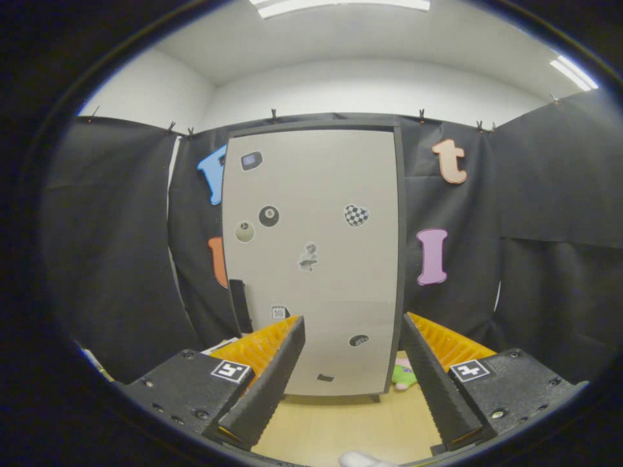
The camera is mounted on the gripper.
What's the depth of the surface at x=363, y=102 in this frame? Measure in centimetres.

93.8 cm.

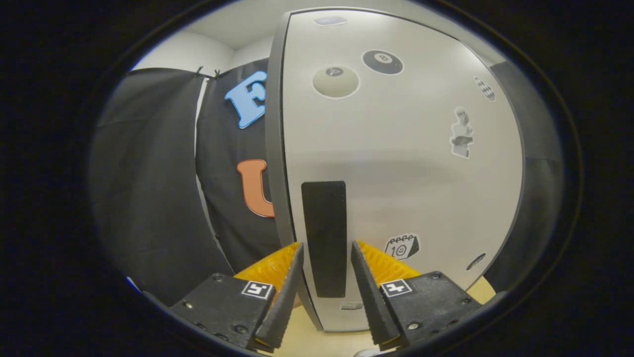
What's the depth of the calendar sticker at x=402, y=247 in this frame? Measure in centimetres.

13.8 cm.

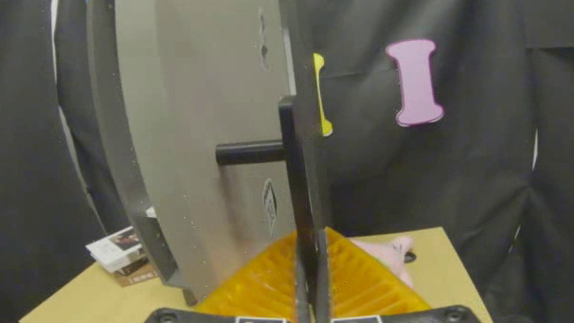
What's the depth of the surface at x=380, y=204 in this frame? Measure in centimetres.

58.5 cm.

